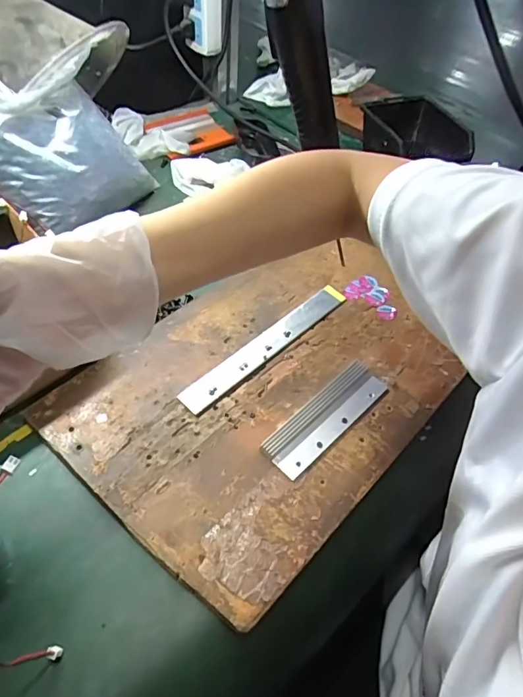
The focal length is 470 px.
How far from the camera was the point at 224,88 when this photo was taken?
29.31 inches

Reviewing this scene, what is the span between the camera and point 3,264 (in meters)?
0.212

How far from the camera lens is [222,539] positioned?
347 mm

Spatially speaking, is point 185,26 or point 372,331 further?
point 185,26

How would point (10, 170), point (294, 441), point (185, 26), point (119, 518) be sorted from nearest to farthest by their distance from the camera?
point (119, 518) < point (294, 441) < point (10, 170) < point (185, 26)

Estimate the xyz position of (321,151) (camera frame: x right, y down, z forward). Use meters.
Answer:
(0.041, -0.136, 0.321)

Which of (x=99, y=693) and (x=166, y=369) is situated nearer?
(x=99, y=693)

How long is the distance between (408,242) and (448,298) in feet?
0.137

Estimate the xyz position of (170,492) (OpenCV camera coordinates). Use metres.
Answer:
(-0.072, 0.113, 0.366)

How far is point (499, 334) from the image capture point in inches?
9.43

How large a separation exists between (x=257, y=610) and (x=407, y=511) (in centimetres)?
16.5

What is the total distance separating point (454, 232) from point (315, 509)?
22.8cm

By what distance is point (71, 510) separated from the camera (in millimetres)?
363

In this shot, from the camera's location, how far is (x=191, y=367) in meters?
0.437

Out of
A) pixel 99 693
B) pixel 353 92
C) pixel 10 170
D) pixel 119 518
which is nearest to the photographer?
pixel 99 693

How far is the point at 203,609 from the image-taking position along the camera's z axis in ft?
1.062

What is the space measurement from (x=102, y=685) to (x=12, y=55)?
0.547m

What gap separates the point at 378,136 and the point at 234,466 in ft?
1.634

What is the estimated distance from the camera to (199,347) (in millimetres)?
452

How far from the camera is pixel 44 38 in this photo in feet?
1.513

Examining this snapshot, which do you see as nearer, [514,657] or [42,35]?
[514,657]

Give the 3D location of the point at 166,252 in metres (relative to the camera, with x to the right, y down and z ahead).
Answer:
(-0.052, -0.052, 0.254)

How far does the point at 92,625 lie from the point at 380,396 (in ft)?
0.951
